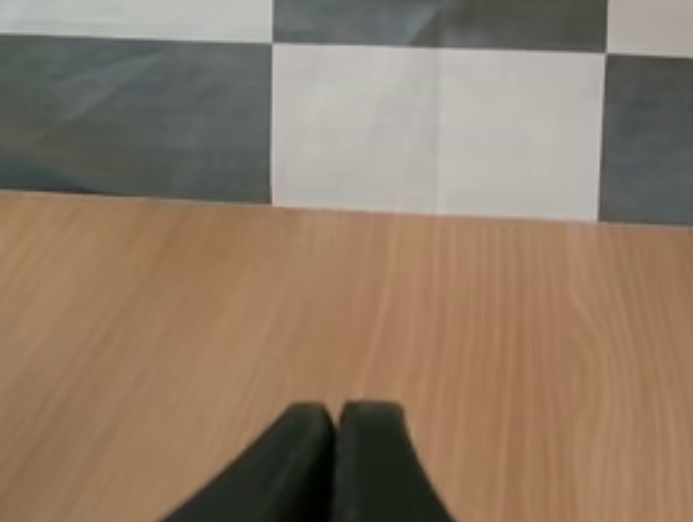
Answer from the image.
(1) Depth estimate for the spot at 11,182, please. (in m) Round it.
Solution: 0.51m
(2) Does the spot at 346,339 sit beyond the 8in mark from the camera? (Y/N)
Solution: Y
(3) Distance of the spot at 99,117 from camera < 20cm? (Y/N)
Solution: N
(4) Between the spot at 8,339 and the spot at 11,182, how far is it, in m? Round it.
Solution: 0.14m
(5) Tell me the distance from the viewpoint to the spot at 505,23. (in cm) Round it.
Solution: 43cm
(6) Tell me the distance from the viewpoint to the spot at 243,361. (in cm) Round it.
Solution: 38cm
